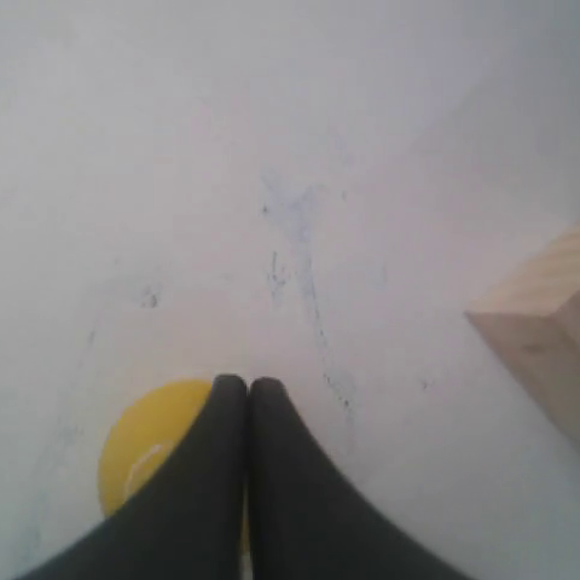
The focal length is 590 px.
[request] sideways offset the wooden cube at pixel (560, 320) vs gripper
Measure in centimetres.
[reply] 8.6 centimetres to the right.
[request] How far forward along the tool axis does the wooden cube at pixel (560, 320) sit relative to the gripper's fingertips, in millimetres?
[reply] 46 millimetres.
